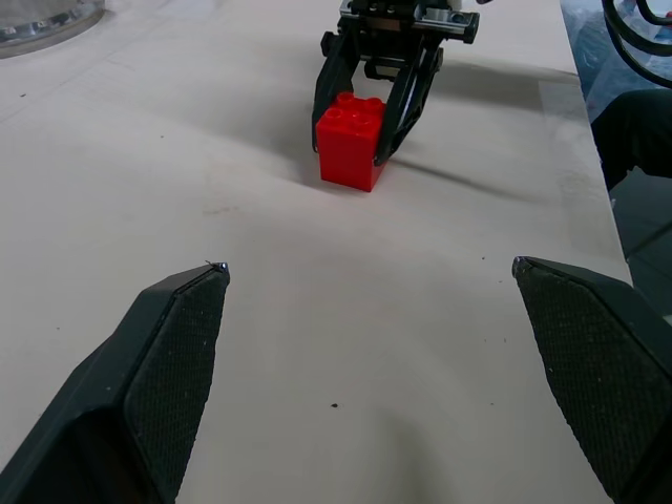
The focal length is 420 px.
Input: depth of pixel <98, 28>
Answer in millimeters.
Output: It's about 409 millimeters away.
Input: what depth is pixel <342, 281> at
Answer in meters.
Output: It's 0.186 meters away.
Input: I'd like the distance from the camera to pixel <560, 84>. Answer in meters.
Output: Around 0.334 meters.
